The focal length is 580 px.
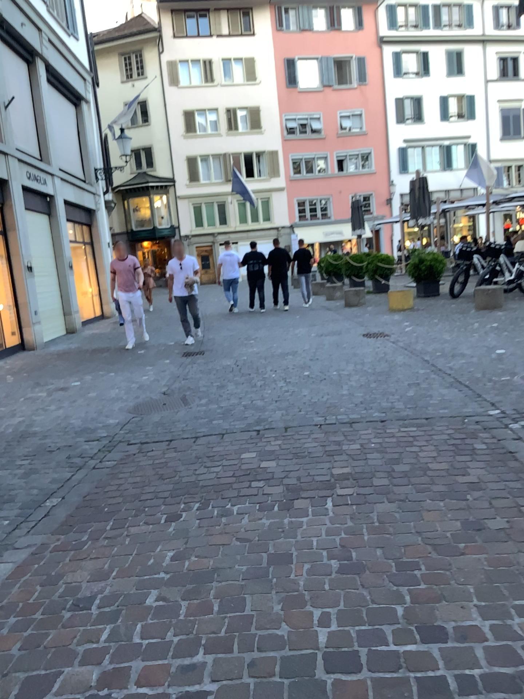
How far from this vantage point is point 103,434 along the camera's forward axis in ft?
15.5

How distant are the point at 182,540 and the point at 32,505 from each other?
1.20 metres

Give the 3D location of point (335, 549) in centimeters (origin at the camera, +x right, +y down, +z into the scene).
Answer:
(31, 87, 244)

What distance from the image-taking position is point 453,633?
1.85 m

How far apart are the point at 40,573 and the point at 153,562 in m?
0.51

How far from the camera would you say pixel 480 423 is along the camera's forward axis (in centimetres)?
395

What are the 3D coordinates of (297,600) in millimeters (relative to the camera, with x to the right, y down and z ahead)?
(132, 930, 2100)

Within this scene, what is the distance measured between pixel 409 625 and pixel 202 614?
723mm

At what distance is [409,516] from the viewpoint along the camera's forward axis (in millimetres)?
2678

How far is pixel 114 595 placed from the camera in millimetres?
2307

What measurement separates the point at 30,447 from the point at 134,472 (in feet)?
4.10

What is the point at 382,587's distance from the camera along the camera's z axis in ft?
6.99

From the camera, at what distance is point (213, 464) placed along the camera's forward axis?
3.71 meters

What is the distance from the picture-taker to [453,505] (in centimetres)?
275

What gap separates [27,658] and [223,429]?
2546mm

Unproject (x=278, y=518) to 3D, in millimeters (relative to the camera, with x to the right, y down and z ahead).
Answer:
(84, 846, 2797)

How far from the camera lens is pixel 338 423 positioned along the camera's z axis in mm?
4262
